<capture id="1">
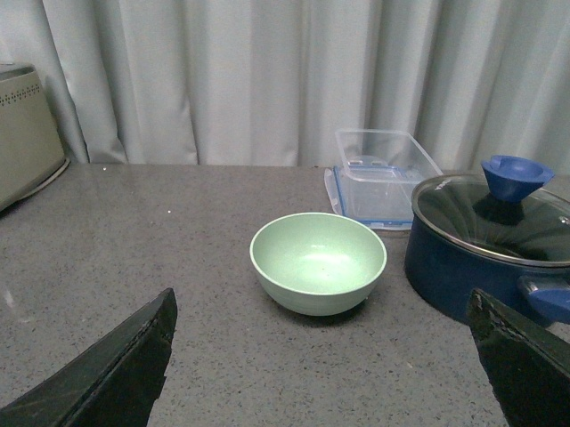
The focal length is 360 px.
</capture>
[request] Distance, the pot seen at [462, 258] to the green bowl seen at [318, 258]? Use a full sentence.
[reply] The pot seen at [462, 258] and the green bowl seen at [318, 258] sit about 15.9cm from each other.
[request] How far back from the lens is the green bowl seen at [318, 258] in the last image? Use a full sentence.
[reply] The z-distance from the camera to the green bowl seen at [318, 258] in the last image is 42.1cm.
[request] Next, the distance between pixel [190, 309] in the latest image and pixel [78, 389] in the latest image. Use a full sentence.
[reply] Going straight from pixel [190, 309] in the latest image to pixel [78, 389] in the latest image covers 31.6cm.
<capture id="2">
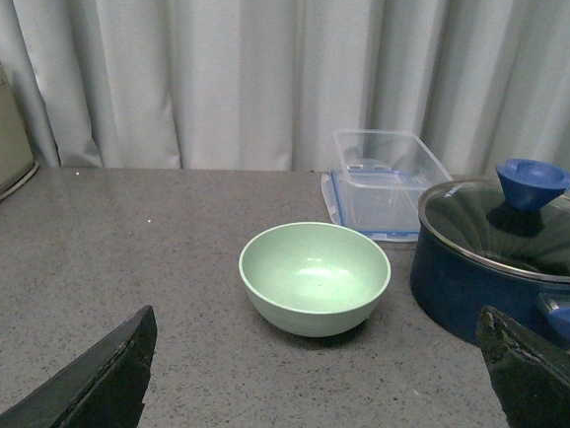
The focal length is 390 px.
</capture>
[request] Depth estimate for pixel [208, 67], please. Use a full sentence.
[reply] Along the camera's viewing axis, pixel [208, 67] is 61.5cm out.
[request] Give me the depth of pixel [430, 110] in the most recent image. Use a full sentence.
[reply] Measured from the camera, pixel [430, 110] in the most recent image is 68.8cm away.
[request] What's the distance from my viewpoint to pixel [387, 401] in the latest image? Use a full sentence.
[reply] Pixel [387, 401] in the latest image lies at roughly 29.9cm from the camera.
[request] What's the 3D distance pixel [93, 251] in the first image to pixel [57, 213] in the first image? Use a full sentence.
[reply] The straight-line distance between pixel [93, 251] in the first image and pixel [57, 213] in the first image is 14.0cm.
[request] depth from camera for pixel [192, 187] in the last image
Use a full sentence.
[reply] Pixel [192, 187] in the last image is at a depth of 64.0cm.
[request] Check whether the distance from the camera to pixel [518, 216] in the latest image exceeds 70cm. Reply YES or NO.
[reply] NO.
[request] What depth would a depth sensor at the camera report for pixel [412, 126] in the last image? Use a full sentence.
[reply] The camera sees pixel [412, 126] in the last image at a depth of 67.5cm.
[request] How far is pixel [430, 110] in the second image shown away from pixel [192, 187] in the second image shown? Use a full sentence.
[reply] Pixel [430, 110] in the second image shown and pixel [192, 187] in the second image shown sit about 42.7cm from each other.
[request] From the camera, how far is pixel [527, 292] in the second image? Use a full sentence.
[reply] Measured from the camera, pixel [527, 292] in the second image is 30.2cm away.
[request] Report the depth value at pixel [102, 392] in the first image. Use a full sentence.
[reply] Pixel [102, 392] in the first image is at a depth of 6.8cm.
